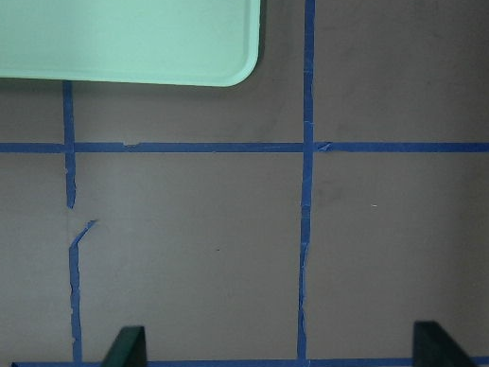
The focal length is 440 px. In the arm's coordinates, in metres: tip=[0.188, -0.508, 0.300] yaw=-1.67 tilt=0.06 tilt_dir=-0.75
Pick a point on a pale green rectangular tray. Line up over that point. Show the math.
Pale green rectangular tray: pixel (92, 5)
Spot straight below the gripper: (247, 215)
Error right in the picture ≈ -0.146 m
Error up in the picture ≈ 0.215 m
Picture right, in the arm's axes = (cos(yaw), sin(yaw)) = (cos(-1.67), sin(-1.67)) = (-0.099, -0.995)
Picture up, in the arm's axes = (-sin(yaw), cos(yaw)) = (0.995, -0.099)
Move = error right * picture right + error up * picture up = -0.146 * (-0.099, -0.995) + 0.215 * (0.995, -0.099) = (0.228, 0.124) m
Target = tip + move = (0.188, -0.508) + (0.228, 0.124) = (0.416, -0.384) m
Length of the move = sqrt(0.228^2 + 0.124^2) = 0.260 m
Lined up before the move (within 0.02 m)? 0.260 >= 0.02, so no
